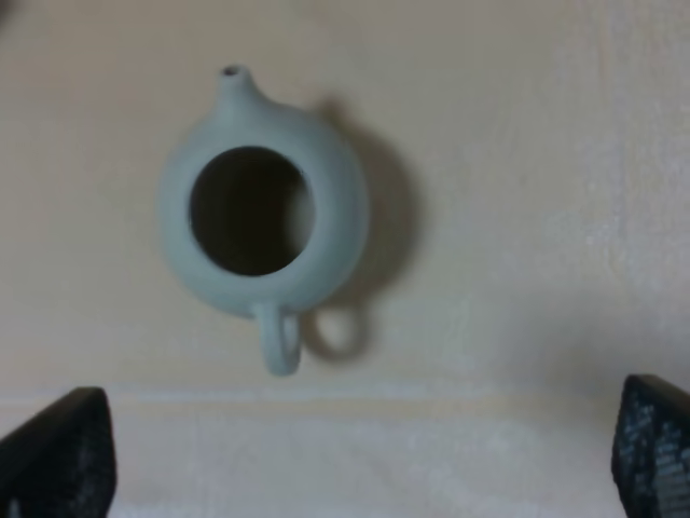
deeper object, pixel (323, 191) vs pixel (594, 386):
pixel (594, 386)
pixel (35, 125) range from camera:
11.8 in
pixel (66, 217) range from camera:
11.9 in
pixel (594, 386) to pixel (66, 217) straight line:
9.9 in
